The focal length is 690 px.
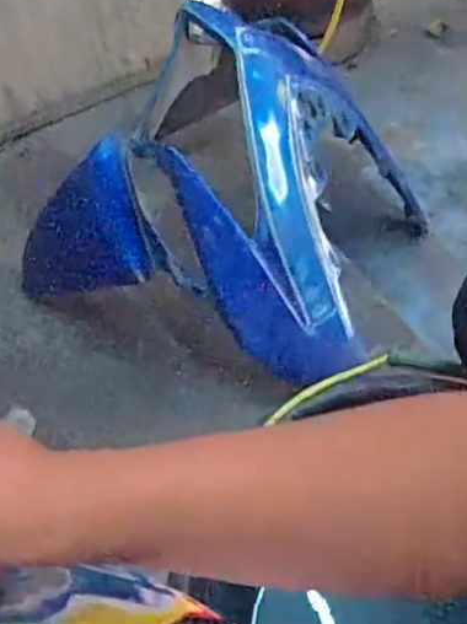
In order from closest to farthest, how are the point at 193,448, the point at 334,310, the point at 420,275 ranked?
1. the point at 193,448
2. the point at 334,310
3. the point at 420,275

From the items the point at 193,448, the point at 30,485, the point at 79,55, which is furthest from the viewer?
the point at 79,55

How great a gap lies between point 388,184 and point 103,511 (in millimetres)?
730

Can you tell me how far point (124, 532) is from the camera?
0.32m

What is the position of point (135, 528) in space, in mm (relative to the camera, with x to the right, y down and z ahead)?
(-44, 97, 320)

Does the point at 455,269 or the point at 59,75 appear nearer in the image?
the point at 455,269

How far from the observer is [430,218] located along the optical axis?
98.3 centimetres

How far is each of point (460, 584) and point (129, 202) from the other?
52.3cm

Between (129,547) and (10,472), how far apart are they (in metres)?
0.06

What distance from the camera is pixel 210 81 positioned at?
892 millimetres

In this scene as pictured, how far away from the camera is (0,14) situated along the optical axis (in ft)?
3.62

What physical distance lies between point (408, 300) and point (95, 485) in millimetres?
780

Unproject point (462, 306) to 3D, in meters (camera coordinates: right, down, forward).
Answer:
(0.183, -0.006, 0.561)

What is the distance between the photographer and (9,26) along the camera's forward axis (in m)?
1.13

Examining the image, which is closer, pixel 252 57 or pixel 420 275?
pixel 252 57

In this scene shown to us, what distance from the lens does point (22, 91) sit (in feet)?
3.98

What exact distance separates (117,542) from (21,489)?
0.164ft

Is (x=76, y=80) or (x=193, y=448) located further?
(x=76, y=80)

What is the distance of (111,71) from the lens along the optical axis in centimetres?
125.3

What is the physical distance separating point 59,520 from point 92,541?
0.059ft

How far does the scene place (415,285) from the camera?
40.00 inches

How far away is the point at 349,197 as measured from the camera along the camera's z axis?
93.5 cm

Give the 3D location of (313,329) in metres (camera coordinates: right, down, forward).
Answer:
(0.092, 0.019, 0.799)
